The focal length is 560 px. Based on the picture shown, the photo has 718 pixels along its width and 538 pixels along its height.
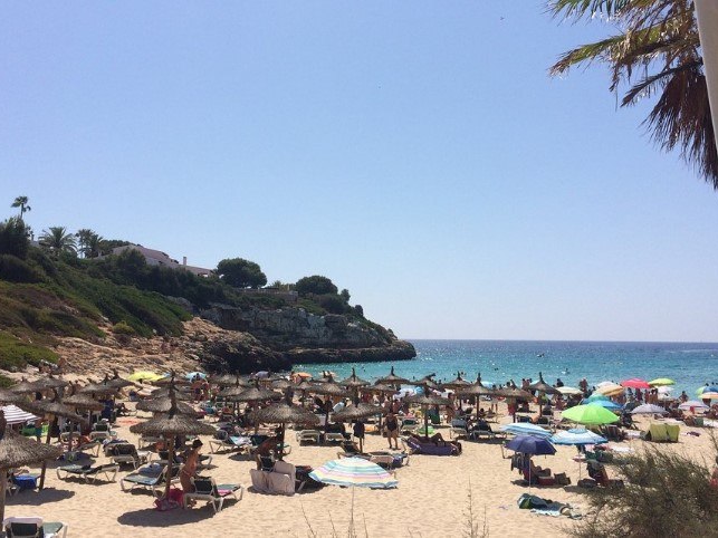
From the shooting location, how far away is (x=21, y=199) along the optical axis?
72.8 meters

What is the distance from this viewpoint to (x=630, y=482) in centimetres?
696

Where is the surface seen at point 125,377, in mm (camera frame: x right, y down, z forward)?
(-13959, 6512, 33286)

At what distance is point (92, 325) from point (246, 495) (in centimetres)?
4205

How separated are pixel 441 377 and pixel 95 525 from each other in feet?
231

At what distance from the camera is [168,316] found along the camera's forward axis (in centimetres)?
6472

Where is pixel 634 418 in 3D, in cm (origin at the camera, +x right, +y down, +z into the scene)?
(1360, 735, 2756)

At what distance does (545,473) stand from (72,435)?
39.2 feet

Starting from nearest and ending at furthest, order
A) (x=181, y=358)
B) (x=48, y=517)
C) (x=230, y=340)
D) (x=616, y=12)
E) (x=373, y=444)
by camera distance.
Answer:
(x=616, y=12)
(x=48, y=517)
(x=373, y=444)
(x=181, y=358)
(x=230, y=340)

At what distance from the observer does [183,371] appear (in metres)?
46.6

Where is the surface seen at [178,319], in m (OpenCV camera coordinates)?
(-21.80, 6.13, 67.10)

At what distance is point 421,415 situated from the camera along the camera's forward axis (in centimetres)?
2484

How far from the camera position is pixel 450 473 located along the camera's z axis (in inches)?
548

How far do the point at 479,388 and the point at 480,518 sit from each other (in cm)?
1217

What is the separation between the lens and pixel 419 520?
32.5 feet

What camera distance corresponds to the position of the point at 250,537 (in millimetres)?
8852

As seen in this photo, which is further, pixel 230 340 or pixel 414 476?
pixel 230 340

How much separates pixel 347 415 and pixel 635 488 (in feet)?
33.1

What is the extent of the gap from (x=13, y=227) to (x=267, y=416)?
48.4 meters

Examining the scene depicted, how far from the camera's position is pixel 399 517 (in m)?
10.1

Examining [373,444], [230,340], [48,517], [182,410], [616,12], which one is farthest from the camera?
[230,340]

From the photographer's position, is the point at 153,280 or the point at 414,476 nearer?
the point at 414,476

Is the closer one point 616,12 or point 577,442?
point 616,12
